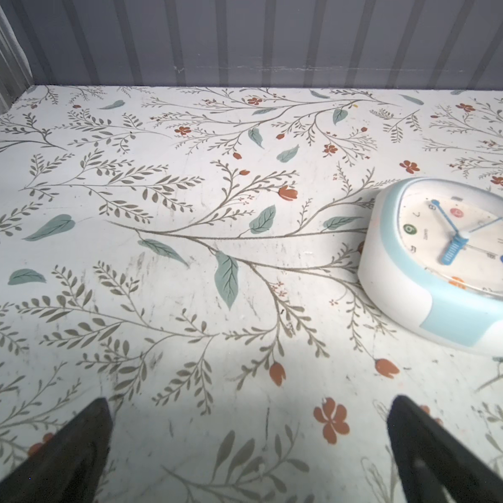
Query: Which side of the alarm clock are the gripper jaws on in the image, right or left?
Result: Left
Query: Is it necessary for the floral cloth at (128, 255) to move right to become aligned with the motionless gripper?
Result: Yep
